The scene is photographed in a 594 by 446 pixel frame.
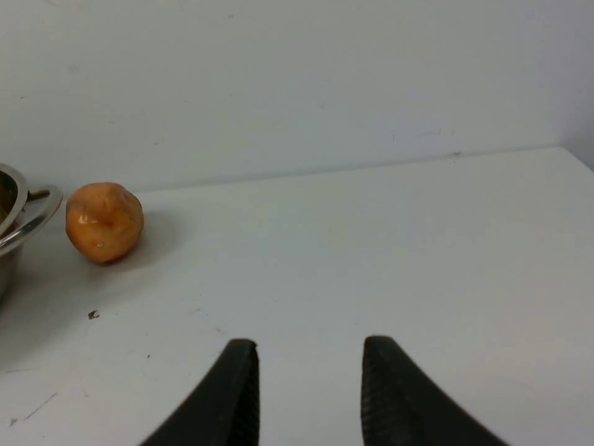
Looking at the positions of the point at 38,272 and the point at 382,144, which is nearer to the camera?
the point at 38,272

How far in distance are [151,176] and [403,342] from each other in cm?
35.1

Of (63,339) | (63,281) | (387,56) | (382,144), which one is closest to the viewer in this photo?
(63,339)

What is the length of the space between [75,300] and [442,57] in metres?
0.397

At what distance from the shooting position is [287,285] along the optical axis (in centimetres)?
43.5

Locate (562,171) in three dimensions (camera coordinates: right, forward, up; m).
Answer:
(0.258, 0.552, 0.050)

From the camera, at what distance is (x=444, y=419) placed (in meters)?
0.082

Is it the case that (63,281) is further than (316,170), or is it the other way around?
(316,170)

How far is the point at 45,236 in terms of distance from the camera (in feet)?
1.746

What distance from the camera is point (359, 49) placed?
1.759 feet

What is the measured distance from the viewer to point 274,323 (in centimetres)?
39.9

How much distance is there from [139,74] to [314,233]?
23.0 centimetres

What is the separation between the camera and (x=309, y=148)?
1.944 feet

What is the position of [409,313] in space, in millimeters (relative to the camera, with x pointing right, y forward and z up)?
(79, 394, -64)

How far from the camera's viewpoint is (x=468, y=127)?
0.587m

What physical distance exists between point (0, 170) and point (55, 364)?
20.6 cm

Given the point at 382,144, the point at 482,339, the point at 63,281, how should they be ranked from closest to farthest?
the point at 482,339
the point at 63,281
the point at 382,144

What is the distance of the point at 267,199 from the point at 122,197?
0.145 m

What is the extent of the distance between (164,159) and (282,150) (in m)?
0.125

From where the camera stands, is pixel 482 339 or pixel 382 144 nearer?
pixel 482 339

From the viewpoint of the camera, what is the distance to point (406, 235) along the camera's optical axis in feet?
1.572

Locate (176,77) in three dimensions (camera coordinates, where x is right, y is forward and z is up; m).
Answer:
(-0.117, 0.544, 0.141)

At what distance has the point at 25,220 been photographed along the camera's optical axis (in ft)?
1.396
